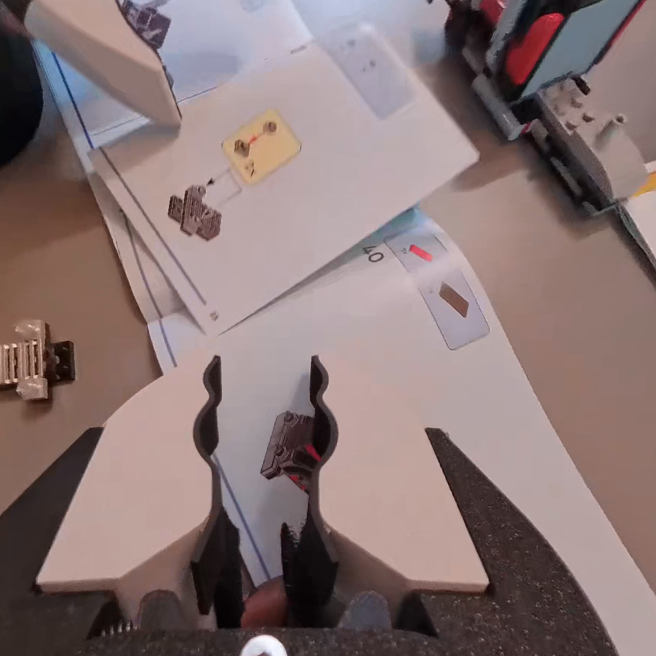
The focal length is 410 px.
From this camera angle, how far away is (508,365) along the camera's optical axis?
173mm

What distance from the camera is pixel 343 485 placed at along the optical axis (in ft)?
0.253

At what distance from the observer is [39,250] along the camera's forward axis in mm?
169

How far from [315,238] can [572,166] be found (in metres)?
0.113

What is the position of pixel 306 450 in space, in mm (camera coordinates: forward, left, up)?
(151, 9, -48)

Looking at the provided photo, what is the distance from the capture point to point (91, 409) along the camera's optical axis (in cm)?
14.8

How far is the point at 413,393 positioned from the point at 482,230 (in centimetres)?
8.0

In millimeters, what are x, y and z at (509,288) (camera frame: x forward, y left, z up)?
(185, -73, 14)

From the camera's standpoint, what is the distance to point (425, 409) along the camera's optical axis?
0.163 metres

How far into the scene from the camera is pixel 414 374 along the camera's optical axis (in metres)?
0.167

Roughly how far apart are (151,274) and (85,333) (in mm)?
37

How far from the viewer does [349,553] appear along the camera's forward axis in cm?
6.5

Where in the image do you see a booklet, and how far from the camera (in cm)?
(191, 262), 17.0 cm

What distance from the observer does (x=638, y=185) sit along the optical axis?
18.8 centimetres
